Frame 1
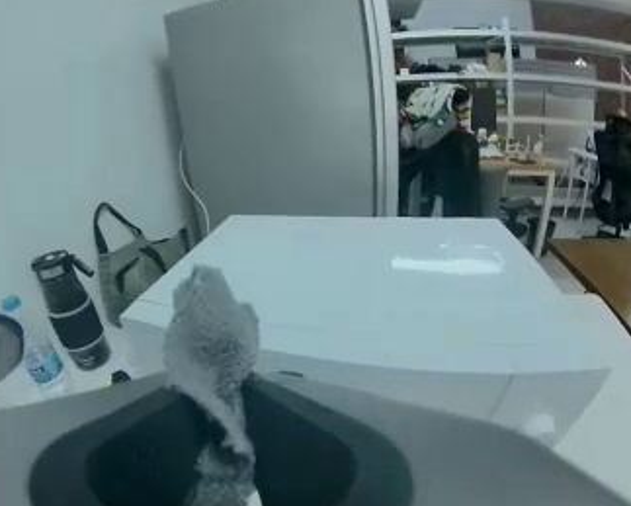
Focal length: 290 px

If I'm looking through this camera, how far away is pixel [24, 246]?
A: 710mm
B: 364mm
B: 364mm
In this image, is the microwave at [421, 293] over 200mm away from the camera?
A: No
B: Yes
B: Yes
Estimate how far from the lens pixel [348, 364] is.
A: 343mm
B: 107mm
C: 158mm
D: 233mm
D: 233mm
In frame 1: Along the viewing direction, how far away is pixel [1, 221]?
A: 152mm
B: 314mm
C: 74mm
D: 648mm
B: 314mm
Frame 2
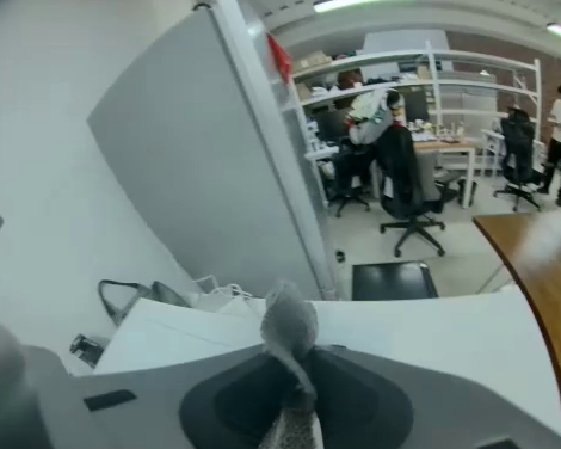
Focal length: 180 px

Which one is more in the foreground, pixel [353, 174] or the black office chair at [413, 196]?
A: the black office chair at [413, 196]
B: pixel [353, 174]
A: the black office chair at [413, 196]
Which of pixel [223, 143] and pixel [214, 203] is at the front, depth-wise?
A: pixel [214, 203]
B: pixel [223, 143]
B: pixel [223, 143]
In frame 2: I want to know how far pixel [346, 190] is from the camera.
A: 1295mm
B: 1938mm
B: 1938mm
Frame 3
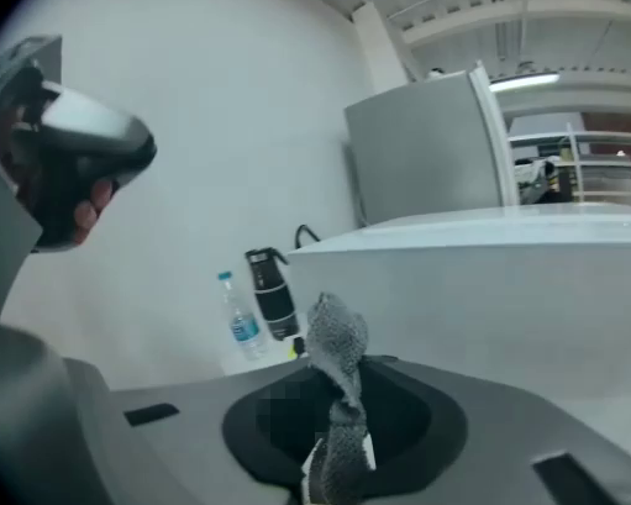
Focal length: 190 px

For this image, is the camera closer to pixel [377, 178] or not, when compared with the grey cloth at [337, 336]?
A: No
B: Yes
A: No
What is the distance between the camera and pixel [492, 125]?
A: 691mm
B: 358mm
B: 358mm
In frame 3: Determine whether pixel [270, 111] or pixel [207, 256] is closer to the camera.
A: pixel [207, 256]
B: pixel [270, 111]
A: pixel [207, 256]
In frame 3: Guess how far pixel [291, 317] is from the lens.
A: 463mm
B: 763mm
A: 463mm
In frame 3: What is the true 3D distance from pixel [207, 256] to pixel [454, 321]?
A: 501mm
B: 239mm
A: 501mm
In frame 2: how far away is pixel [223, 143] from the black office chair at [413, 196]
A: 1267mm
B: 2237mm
A: 1267mm
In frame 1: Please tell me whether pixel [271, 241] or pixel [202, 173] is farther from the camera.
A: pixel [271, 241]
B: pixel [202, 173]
B: pixel [202, 173]
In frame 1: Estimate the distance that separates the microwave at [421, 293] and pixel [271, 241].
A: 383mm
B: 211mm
B: 211mm
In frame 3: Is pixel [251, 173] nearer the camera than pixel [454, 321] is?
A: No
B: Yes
A: No
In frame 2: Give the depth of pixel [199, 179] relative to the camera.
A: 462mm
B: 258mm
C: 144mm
A: 462mm
